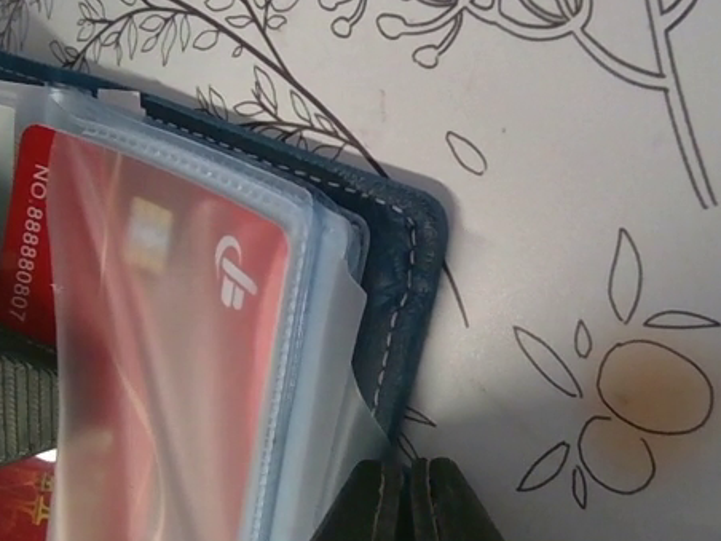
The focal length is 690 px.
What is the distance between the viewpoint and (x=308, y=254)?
0.290 ft

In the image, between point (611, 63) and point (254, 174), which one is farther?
point (254, 174)

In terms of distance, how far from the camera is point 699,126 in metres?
0.068

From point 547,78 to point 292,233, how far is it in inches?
1.44

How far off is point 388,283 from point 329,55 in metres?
0.032

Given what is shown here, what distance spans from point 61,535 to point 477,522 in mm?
93

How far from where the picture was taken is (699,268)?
70mm

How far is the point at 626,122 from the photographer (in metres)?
0.072

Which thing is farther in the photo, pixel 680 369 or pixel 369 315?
pixel 369 315

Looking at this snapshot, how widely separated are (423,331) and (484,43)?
0.124 feet

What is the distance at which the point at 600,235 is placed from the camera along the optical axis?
0.076 metres

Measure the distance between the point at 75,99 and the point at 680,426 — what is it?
0.102 meters

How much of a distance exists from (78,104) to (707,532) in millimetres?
109

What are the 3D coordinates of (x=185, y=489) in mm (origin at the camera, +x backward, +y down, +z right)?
(-110, 34, -27)

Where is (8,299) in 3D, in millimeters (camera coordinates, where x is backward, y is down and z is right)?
(-121, 5, -60)

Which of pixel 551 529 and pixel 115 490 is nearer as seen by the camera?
pixel 551 529

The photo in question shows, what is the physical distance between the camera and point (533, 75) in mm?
77

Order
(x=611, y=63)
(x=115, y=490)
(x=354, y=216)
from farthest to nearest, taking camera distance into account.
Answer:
(x=115, y=490) → (x=354, y=216) → (x=611, y=63)

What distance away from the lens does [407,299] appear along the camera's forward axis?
9.2 centimetres

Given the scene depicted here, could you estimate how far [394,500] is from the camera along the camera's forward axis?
3.20 inches

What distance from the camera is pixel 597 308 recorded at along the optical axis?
0.256 feet

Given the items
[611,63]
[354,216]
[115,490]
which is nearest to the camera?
[611,63]

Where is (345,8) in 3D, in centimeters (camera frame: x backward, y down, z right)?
(-9.1, -3.5, -0.2)
